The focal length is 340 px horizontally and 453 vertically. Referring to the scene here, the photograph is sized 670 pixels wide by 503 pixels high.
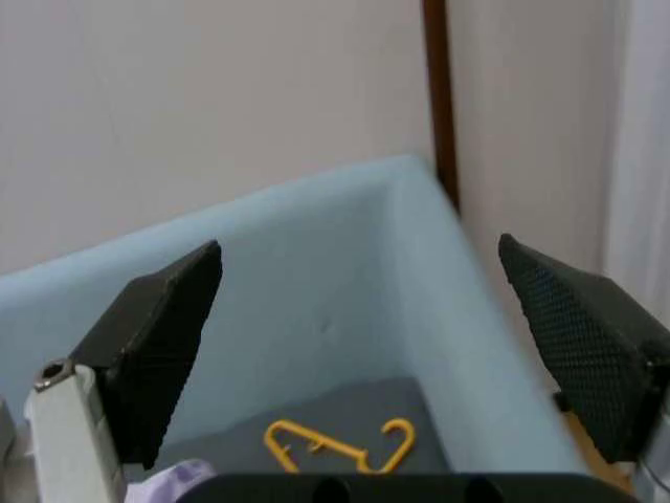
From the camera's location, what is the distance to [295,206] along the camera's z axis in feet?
2.380

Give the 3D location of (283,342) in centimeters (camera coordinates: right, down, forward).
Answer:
(-10.8, 15.2, 77.4)

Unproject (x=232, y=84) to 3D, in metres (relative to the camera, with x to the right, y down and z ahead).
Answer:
(-0.208, -0.267, 0.722)

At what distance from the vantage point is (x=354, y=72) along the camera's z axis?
28.79 inches

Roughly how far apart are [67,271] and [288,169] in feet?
1.736

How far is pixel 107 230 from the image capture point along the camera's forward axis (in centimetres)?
77.2

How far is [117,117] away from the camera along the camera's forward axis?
72.4 cm

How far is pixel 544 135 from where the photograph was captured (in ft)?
2.504

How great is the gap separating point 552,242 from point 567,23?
1.187 feet

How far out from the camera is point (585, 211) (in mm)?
805

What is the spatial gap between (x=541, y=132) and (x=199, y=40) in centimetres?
76.0

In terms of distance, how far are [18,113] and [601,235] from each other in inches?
52.43

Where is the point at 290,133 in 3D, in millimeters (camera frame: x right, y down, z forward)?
(-88, -195, 749)

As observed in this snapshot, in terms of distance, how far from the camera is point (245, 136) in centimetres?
74.5

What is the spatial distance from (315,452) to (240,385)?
23.1cm

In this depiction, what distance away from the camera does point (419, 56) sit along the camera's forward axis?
0.734 metres

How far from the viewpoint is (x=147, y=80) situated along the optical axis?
71.1cm

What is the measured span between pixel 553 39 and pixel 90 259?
3.537 feet
